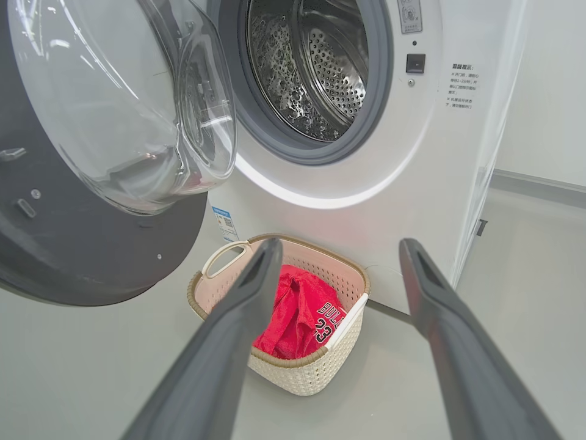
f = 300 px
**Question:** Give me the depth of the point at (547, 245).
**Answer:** ~71.3 cm

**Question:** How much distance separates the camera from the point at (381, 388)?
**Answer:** ~49.4 cm

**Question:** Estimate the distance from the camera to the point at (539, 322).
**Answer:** ~53.8 cm

